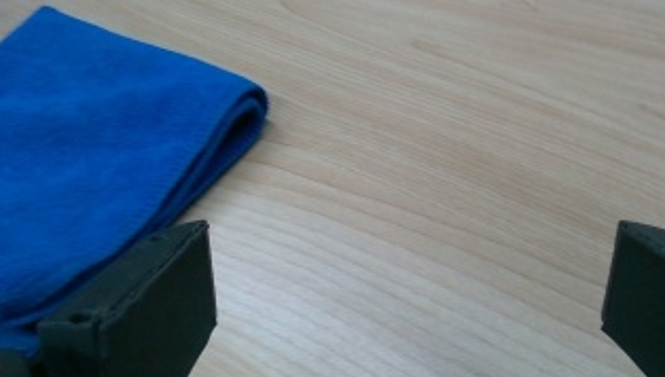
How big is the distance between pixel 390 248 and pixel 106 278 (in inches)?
4.55

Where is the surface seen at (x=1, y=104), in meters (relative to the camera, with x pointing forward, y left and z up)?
(0.229, 0.154, 0.039)

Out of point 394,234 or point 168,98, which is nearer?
point 394,234

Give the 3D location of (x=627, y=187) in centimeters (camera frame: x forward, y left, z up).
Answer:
(17.5, -11.8, 0.1)

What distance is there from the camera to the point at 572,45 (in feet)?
0.762

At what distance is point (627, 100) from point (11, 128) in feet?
0.924

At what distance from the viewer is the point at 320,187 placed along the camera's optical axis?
197mm

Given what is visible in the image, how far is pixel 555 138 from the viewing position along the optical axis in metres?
0.196

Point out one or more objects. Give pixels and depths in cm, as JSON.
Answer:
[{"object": "cloth", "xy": [58, 157], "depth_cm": 21.1}]

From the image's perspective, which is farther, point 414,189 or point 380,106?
point 380,106

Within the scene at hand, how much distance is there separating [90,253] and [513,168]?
16.6 centimetres

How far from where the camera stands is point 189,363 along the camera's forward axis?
84 millimetres

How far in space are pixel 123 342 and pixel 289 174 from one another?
0.464 feet

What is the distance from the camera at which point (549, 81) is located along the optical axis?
218mm

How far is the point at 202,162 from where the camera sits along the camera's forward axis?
0.633ft

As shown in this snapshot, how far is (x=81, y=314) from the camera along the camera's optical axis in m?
0.064

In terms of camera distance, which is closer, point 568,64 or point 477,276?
point 477,276

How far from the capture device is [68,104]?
22.3 centimetres
